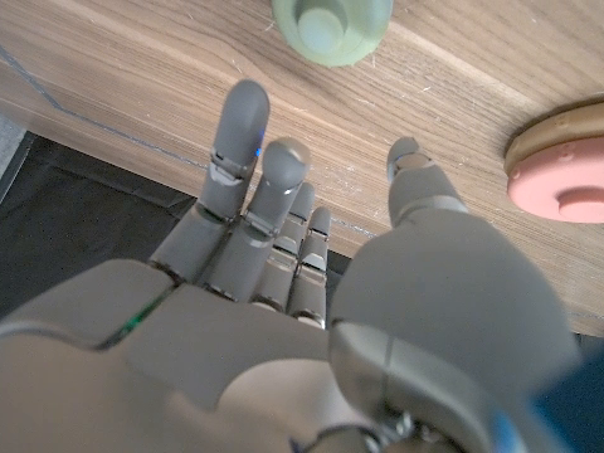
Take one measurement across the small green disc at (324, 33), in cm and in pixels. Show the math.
Physical size ≈ 5.8 cm
Edge pixels: (281, 33), (384, 33)
Apparent size = 384 - 281 = 103 px
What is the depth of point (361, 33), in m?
0.145
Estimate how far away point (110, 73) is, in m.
0.303
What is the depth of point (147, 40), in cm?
23.4
